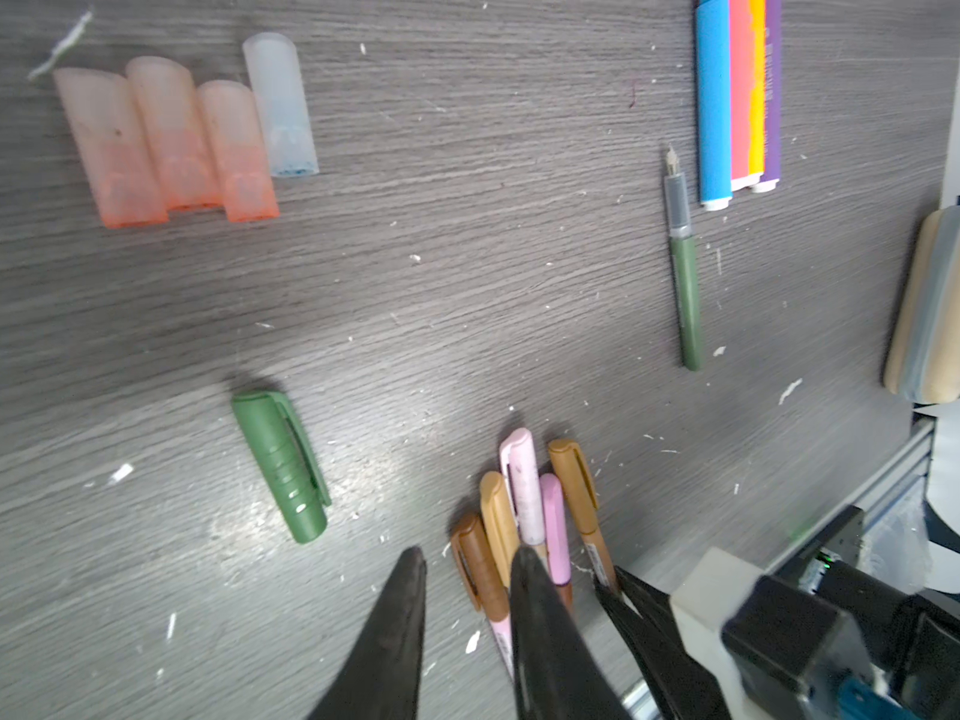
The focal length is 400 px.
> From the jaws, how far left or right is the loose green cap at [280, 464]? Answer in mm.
Left by 63mm.
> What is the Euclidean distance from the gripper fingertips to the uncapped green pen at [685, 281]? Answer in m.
0.207m.
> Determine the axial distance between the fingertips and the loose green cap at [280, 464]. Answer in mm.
47mm.
